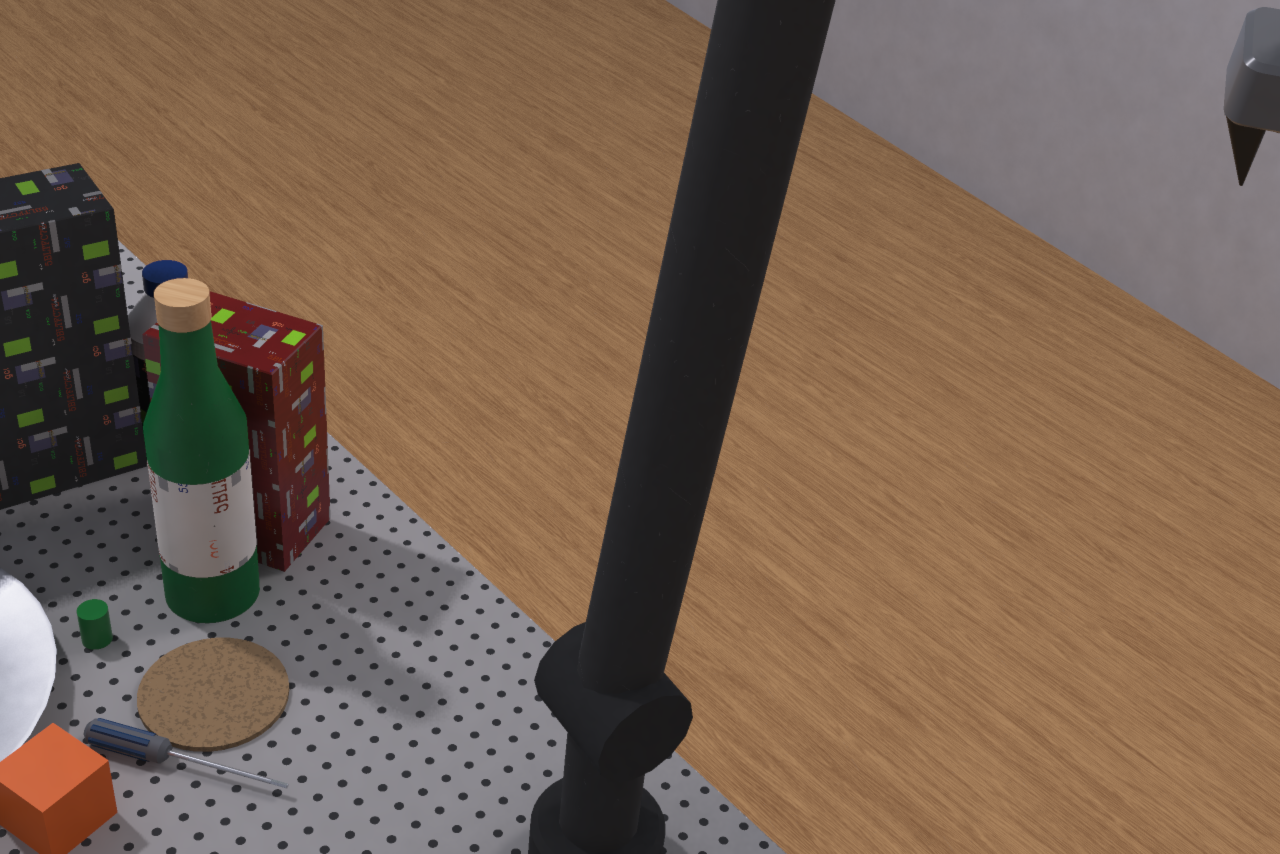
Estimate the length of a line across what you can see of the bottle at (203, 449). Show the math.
Real size ≈ 5.8 cm
Endpoints: (147, 455), (248, 445)
Apparent size = sqrt((248 - 147)^2 + (455 - 445)^2) = 101 px
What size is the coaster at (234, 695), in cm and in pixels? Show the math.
Real size ≈ 8.9 cm
Endpoints: (137, 695), (288, 695)
Apparent size = 288 - 137 = 151 px
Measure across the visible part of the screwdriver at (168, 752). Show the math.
Real size ≈ 12.4 cm
Endpoints: (85, 728), (287, 786)
Apparent size = sqrt((287 - 85)^2 + (786 - 728)^2) = 210 px
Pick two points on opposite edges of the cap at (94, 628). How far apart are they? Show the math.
Real size ≈ 3.1 cm
Endpoints: (90, 599), (98, 648)
Apparent size = sqrt((98 - 90)^2 + (648 - 599)^2) = 50 px
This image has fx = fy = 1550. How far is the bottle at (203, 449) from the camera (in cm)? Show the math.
Distance from the camera = focal length * real size / apparent size = 1550 * 5.8 / 101 = 89.0 cm
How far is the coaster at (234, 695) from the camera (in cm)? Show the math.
Distance from the camera = focal length * real size / apparent size = 1550 * 8.9 / 151 = 91.4 cm
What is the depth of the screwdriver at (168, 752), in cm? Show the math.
Distance from the camera = focal length * real size / apparent size = 1550 * 12.4 / 210 = 91.5 cm
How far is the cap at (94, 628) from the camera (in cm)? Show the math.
Distance from the camera = focal length * real size / apparent size = 1550 * 3.1 / 50 = 96.1 cm
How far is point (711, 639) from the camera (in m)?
2.255
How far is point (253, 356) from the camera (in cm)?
94.6
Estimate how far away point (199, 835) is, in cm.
86.2
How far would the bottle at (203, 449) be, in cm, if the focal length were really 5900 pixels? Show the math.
Distance from the camera = focal length * real size / apparent size = 5900 * 5.8 / 101 = 338.8 cm
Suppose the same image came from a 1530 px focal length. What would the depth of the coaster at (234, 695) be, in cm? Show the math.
Distance from the camera = focal length * real size / apparent size = 1530 * 8.9 / 151 = 90.2 cm
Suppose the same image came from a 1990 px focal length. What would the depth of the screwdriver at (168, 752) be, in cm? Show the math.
Distance from the camera = focal length * real size / apparent size = 1990 * 12.4 / 210 = 117.5 cm
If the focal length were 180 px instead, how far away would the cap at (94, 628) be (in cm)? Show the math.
Distance from the camera = focal length * real size / apparent size = 180 * 3.1 / 50 = 11.2 cm
